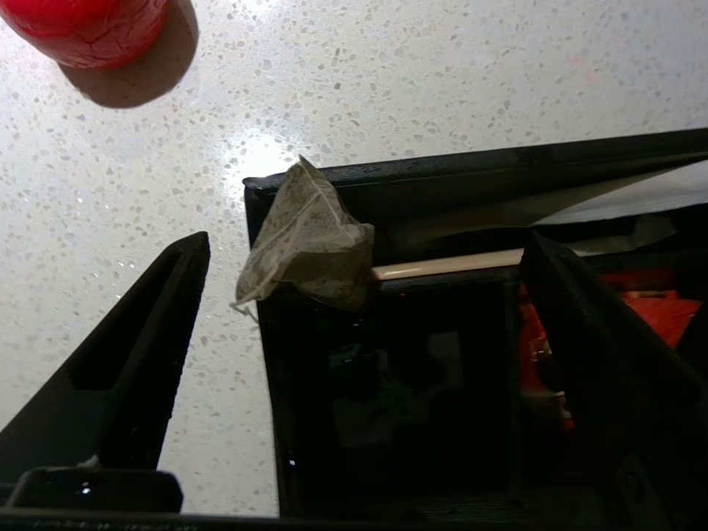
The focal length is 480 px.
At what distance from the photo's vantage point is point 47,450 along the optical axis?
0.063 metres

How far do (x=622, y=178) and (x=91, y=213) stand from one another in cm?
23.3

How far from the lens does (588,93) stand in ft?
0.809

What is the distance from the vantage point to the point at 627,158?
0.509 ft

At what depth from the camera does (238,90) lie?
0.236 m

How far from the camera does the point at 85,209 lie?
22.8 cm

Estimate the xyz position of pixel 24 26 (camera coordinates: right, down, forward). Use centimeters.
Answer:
(-13.6, -9.8, 18.5)

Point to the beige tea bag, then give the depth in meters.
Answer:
(305, 251), 0.125 meters

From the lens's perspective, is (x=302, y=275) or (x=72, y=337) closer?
(x=302, y=275)

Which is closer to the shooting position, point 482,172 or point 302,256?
point 302,256

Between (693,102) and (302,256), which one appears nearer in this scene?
(302,256)

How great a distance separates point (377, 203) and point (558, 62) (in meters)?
0.151

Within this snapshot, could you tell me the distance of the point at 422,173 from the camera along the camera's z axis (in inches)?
5.86

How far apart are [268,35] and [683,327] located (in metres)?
0.226

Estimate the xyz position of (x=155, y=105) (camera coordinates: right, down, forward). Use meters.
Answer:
(-0.101, -0.081, 0.233)

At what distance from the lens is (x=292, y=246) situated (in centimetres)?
12.7

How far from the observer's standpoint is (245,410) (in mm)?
234

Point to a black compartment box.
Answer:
(403, 384)

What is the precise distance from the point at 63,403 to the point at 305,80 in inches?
8.06
